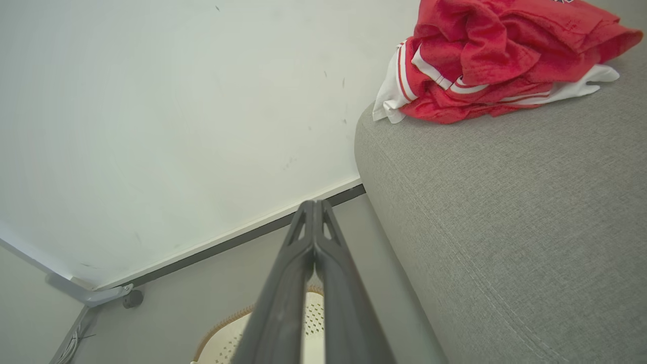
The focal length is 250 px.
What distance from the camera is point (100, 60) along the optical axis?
50.3 cm

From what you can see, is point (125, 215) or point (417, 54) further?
point (125, 215)

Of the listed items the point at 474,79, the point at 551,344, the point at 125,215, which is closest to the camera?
the point at 551,344

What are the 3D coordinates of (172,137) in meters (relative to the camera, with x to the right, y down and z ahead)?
(-0.392, -0.170, 0.624)

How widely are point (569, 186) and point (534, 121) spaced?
0.091 m

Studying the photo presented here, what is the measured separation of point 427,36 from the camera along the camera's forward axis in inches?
10.30

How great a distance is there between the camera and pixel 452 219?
9.45 inches

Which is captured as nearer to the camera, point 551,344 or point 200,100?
point 551,344

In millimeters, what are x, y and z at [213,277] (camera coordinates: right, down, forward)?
(-371, 252, 819)

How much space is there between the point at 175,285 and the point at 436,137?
0.959 m

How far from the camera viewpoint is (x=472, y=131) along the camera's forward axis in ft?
0.902

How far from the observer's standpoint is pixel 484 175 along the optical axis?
23.4cm

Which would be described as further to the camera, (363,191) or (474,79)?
(363,191)

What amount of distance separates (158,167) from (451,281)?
74.8cm

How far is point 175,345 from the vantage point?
685 millimetres

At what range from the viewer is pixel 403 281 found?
55.3cm

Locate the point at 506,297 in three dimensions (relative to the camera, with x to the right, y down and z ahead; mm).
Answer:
(139, 72, 181)

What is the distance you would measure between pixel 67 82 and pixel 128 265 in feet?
2.061

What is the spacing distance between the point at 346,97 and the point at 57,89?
67.6 cm

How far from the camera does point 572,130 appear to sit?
211mm

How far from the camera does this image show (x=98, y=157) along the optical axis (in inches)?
24.87

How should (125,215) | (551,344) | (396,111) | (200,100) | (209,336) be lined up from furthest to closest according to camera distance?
(125,215) > (200,100) > (209,336) > (396,111) > (551,344)

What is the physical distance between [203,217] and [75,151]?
0.366 meters
